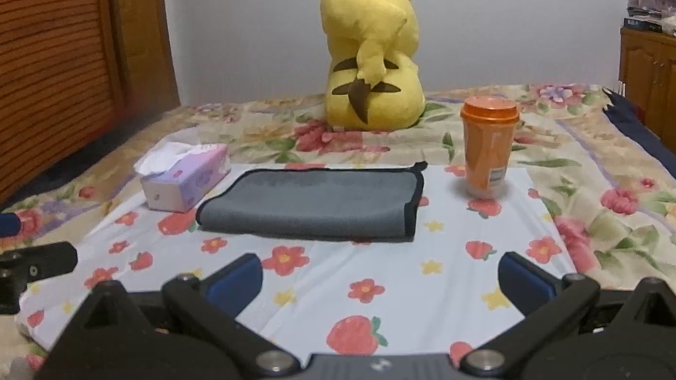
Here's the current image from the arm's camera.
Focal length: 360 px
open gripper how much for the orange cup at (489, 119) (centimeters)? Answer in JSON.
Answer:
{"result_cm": 6.5}
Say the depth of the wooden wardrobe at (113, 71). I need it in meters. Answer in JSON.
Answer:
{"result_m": 0.840}
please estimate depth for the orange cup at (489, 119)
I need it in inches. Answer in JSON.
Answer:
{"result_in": 17.5}
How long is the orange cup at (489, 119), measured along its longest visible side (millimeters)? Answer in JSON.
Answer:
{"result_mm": 144}
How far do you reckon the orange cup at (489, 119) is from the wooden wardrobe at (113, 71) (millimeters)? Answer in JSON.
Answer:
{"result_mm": 1070}
